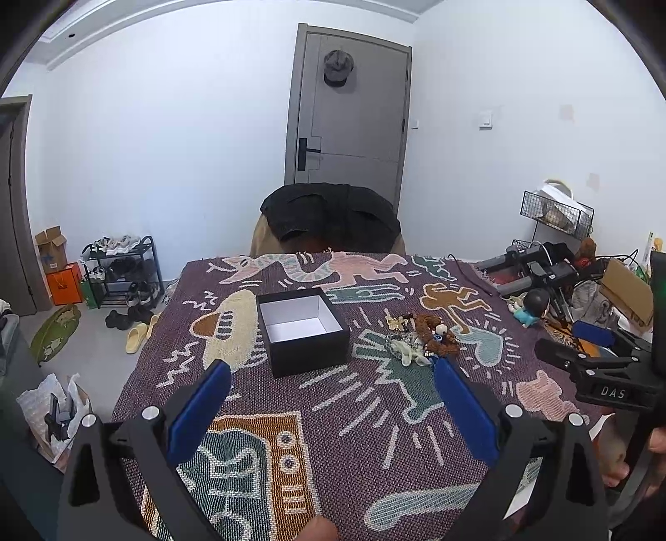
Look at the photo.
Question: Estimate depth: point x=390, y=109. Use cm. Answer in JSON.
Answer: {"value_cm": 155.5}

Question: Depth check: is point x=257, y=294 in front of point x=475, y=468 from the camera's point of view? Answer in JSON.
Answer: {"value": false}

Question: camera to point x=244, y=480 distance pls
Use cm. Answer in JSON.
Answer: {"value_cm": 17.8}

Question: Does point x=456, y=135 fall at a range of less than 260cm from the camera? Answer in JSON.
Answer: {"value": true}

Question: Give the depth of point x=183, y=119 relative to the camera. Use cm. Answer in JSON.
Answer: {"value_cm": 124.8}

